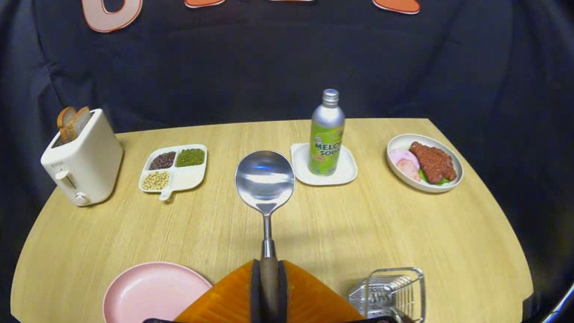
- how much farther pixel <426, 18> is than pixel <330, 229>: 7.1 cm
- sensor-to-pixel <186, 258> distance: 35.3 cm
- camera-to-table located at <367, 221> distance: 40.5 cm
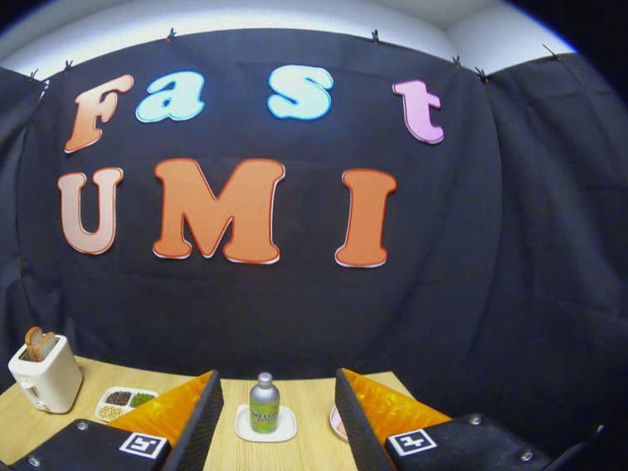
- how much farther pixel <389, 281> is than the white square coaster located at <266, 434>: 31.1 cm
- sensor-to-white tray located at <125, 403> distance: 40.9 cm
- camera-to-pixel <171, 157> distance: 64.3 cm
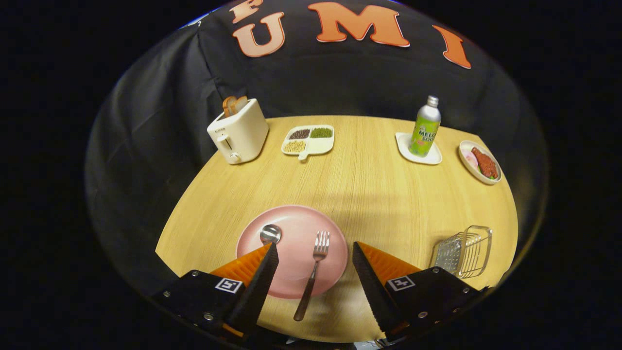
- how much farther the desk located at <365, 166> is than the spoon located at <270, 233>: 11.0 cm
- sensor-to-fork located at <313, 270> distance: 23.8 cm
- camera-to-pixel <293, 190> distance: 38.1 cm
